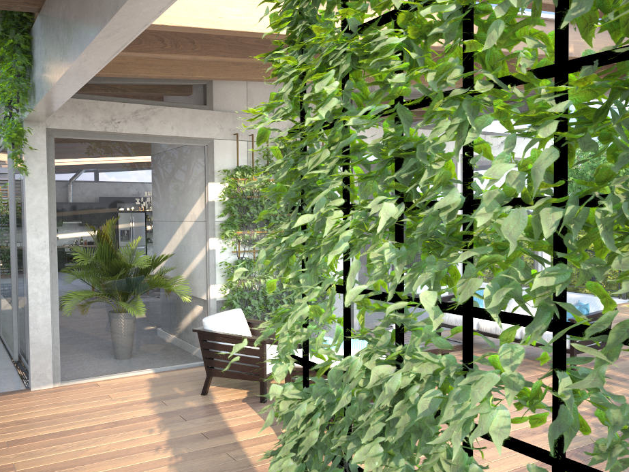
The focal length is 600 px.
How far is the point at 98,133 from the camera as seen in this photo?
250 inches

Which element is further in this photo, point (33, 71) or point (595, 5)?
point (33, 71)

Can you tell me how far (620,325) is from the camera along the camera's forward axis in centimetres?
89

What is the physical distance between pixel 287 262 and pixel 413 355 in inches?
21.1

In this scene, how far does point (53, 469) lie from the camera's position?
4.15 m

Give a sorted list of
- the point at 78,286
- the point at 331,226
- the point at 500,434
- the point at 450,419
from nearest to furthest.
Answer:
the point at 500,434 < the point at 450,419 < the point at 331,226 < the point at 78,286

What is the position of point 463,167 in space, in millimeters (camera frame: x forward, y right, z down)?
(1153, 283, -129)

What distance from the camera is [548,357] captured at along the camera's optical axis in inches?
46.5

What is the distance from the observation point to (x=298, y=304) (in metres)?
1.51

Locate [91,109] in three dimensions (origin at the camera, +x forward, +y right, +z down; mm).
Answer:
(6305, -2332, -1326)

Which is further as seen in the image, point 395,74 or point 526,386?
point 395,74

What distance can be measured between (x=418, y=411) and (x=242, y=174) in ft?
19.7

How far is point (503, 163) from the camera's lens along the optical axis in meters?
0.90

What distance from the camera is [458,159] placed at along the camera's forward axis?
114 cm

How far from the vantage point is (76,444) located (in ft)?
15.1

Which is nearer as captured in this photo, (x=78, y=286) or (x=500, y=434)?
(x=500, y=434)

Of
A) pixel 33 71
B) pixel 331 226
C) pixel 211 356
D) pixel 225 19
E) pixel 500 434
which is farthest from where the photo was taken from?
pixel 211 356

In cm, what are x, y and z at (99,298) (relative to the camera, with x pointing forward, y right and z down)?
(644, -231, 67)

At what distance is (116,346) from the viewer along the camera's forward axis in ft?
21.5

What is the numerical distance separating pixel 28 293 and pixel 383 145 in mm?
5610

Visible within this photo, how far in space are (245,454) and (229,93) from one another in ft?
14.2

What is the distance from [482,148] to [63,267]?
589 cm

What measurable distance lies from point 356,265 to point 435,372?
276 millimetres
